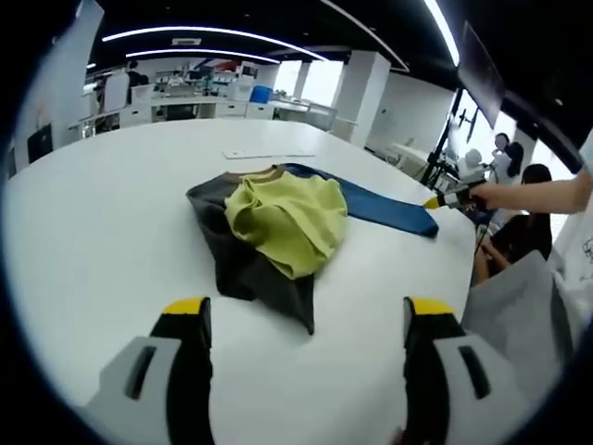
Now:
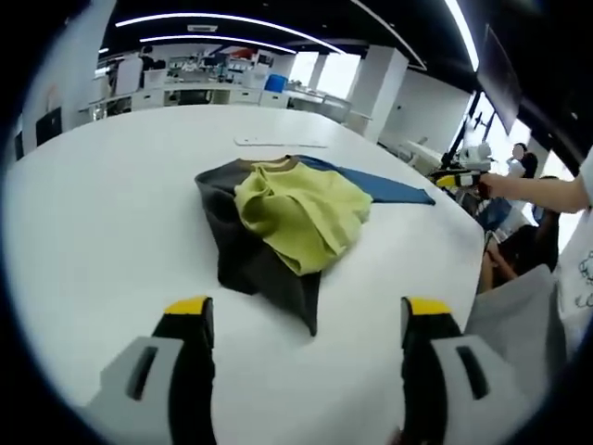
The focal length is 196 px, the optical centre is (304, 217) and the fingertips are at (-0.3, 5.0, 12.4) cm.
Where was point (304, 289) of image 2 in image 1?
[299, 292]
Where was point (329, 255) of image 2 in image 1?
[319, 258]
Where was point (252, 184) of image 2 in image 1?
[240, 196]
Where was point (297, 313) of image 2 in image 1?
[294, 315]
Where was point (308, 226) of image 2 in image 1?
[296, 233]
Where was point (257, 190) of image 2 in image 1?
[245, 202]
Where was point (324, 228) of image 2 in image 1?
[312, 233]
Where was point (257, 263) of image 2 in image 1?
[252, 271]
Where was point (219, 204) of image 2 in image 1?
[211, 217]
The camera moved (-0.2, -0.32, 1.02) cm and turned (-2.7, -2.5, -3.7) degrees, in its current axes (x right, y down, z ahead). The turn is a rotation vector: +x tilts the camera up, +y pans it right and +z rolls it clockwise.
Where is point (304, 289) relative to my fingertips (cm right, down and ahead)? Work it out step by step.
Match in image 1: (299, 292)
Lens distortion: small
Without the rotation = (299, 292) rotated by (2.7, 2.5, 3.7) degrees = (303, 281)
Parallax in y = 281 - 289 = -8 px, too small to triangulate
Depth by eye ≈ 18.6 cm
Right of the camera ≈ 0.0 cm
Down from the camera ≈ 7.2 cm
From the fingertips = (right, down, depth) - fingertips = (0.0, 7.2, 18.6) - (-0.3, 5.0, 12.4) = (0.3, 2.2, 6.2) cm
Between the fingers? no
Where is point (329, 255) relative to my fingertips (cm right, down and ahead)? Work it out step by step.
Match in image 1: (319, 258)
Lens distortion: small
Without the rotation = (319, 258) rotated by (2.7, 2.5, 3.7) degrees = (325, 250)
Parallax in y = 250 - 255 = -5 px, too small to triangulate
Depth by eye ≈ 21.3 cm
Right of the camera = (x - centre x) · depth / focal length = (329 - 304) · 21.3 / 196 = 2.7 cm
Down from the camera = (y - centre y) · depth / focal length = (255 - 217) · 21.3 / 196 = 4.1 cm
From the fingertips = (right, down, depth) - fingertips = (2.7, 4.1, 21.3) - (-0.3, 5.0, 12.4) = (3.0, -0.9, 8.9) cm
Between the fingers? no
